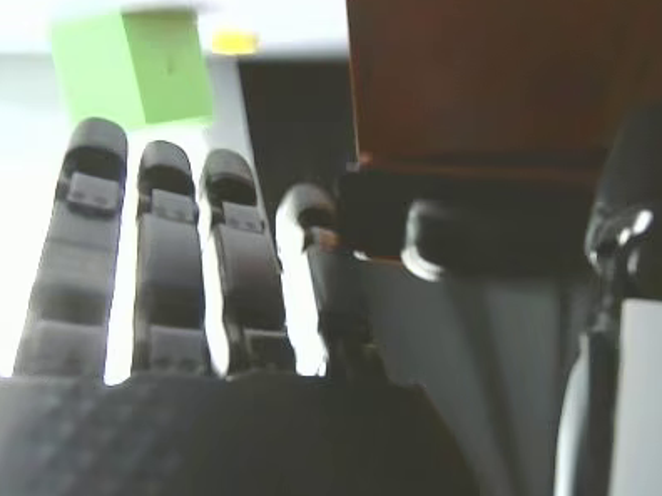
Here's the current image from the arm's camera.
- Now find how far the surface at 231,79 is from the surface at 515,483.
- In the real scene, the surface at 515,483 and the surface at 231,79 are separated by 32 in, point to point.
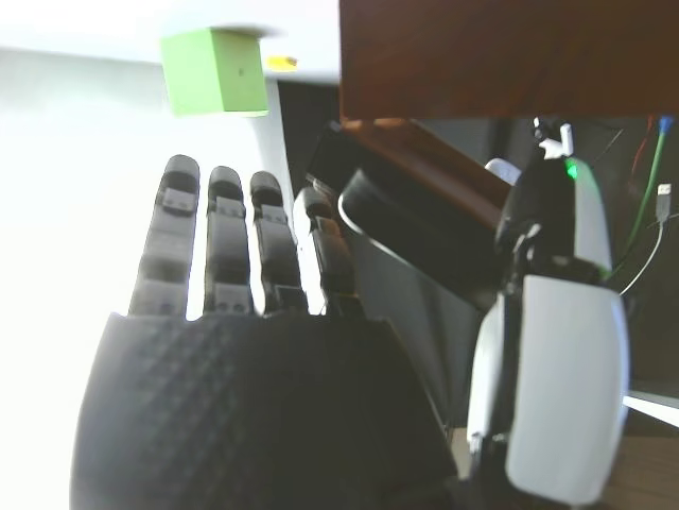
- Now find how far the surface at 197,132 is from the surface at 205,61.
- In the real scene, the surface at 205,61 and the surface at 197,132 are separated by 11 in, point to point.
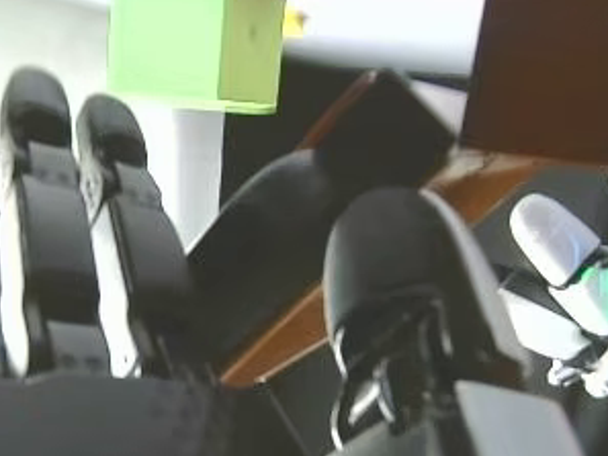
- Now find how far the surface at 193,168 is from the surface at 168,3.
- In the real scene, the surface at 168,3 and the surface at 193,168 are separated by 15 in, point to point.
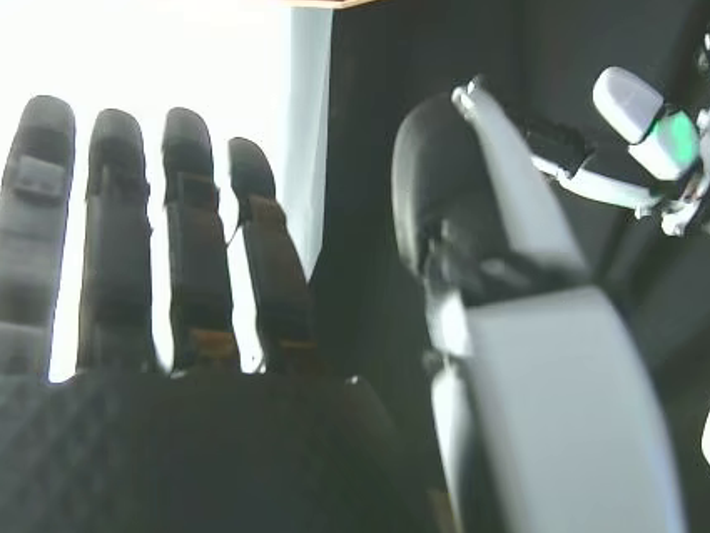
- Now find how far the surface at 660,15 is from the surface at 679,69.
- In the real scene, the surface at 679,69 and the surface at 660,15 are separated by 3 in, point to point.
